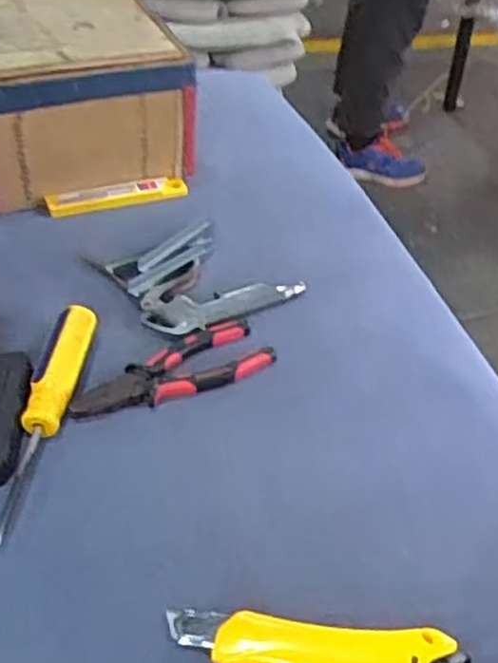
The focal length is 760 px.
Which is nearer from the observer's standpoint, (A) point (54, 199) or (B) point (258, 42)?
(A) point (54, 199)

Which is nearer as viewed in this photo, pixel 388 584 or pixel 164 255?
pixel 388 584

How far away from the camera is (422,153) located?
240.9 cm

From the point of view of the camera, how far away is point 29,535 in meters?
0.47

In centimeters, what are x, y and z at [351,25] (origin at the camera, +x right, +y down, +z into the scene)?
(30.2, -90.1, 224.2)

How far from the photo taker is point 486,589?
0.46m

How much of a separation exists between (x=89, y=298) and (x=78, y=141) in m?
0.17

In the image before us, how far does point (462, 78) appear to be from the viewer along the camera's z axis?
2.69 meters

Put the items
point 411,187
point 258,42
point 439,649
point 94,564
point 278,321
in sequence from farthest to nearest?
point 411,187, point 258,42, point 278,321, point 94,564, point 439,649

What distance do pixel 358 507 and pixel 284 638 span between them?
120 mm

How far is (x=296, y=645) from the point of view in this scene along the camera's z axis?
415 millimetres

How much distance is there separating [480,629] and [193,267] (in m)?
0.37

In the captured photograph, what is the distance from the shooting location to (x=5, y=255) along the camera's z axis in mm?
657

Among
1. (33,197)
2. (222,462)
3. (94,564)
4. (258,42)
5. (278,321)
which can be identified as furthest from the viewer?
(258,42)

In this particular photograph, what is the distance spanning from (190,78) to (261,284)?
0.22 meters

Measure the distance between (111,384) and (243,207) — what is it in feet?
0.95

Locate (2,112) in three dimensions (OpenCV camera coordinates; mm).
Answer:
(-206, -184, 655)

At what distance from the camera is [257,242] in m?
0.73

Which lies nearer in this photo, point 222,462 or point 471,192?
point 222,462

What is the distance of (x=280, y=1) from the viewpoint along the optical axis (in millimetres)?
1680

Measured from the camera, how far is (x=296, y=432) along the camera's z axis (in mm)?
551

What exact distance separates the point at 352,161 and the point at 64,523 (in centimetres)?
203.0

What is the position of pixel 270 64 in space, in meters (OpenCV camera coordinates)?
(0.050, -0.614, 1.760)
